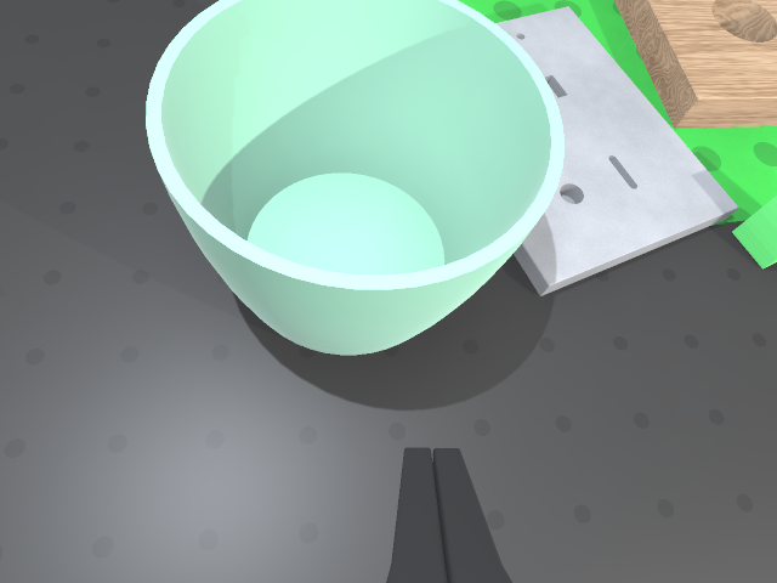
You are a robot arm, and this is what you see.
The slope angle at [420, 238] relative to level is 0°.
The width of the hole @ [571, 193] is 0.013 metres.
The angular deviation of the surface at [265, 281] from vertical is 3°.
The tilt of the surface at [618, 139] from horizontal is 0°.
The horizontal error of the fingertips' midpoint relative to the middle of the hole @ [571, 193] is 0.189 metres.
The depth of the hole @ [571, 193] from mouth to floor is 0.010 metres.
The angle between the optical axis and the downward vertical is 28°.
